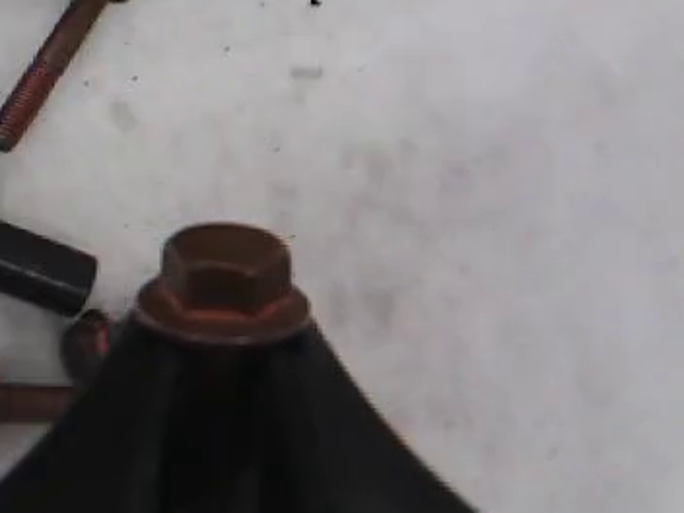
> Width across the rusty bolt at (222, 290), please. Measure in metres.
approximately 0.017 m
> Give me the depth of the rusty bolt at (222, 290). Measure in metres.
approximately 0.105 m
